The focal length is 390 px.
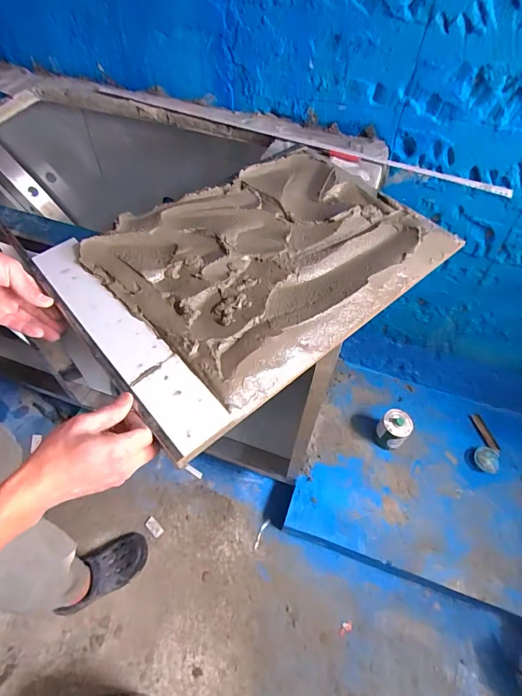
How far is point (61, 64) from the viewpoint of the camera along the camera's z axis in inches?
40.83

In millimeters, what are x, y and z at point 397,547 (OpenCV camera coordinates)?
(404, 592, 1144)

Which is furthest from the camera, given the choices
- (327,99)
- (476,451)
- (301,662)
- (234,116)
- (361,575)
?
(476,451)

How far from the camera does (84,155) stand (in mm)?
1370

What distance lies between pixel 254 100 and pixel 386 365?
96.5 centimetres

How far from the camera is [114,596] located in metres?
1.119

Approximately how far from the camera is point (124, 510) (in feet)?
4.049

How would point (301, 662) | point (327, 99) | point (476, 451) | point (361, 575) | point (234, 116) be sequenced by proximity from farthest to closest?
point (476, 451) → point (361, 575) → point (301, 662) → point (234, 116) → point (327, 99)

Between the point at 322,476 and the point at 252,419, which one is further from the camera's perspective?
the point at 322,476

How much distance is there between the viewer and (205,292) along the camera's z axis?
1.796 ft

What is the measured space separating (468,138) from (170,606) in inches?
55.42

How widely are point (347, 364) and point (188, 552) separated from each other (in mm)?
854

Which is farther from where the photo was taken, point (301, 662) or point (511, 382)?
point (511, 382)

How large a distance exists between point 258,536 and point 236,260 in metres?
0.996

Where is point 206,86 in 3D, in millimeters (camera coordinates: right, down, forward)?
(-130, -628, 927)

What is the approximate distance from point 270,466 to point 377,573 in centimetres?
47.5

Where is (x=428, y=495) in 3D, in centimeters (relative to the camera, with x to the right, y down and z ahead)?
(53.4, 46.9, 122.7)

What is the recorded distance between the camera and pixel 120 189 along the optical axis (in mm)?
1428

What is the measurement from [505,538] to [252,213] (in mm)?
1194

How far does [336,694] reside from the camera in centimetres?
102.3

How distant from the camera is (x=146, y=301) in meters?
0.530

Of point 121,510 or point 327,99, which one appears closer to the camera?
point 327,99

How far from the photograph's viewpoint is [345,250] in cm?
60.2
